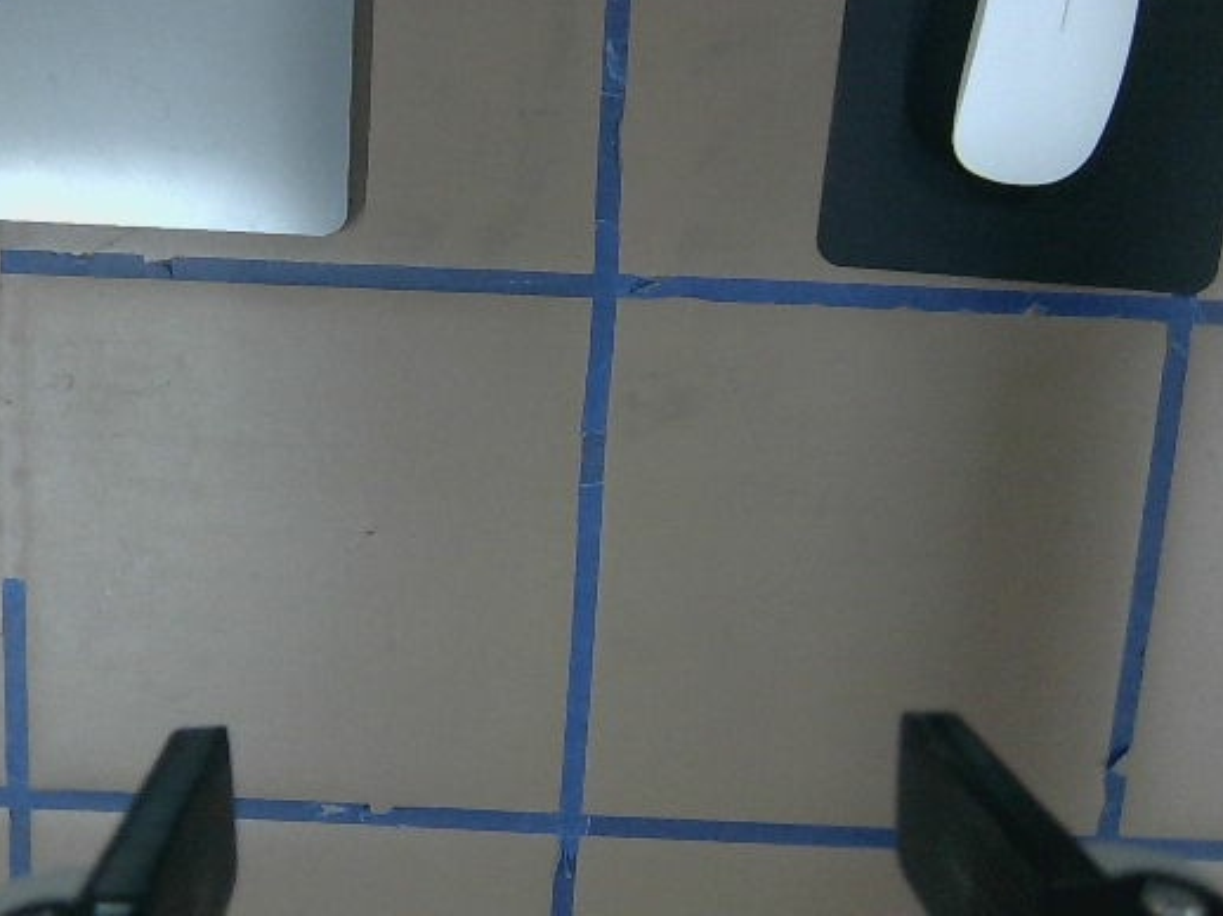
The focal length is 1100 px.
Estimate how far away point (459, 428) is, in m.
0.462
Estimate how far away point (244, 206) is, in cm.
44.3
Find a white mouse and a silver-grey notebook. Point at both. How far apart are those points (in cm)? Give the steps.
White mouse: at (1051, 31), depth ~ 41.1 cm
Silver-grey notebook: at (12, 1), depth ~ 43.2 cm
Difference in the image plane ~ 39.9 cm
Depth difference = 43.2 - 41.1 = 2.1 cm
Distance = sqrt(difference in the image plane**2 + depth difference**2) = sqrt(39.9**2 + 2.1**2) = 40.0 cm
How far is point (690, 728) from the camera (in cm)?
48.1
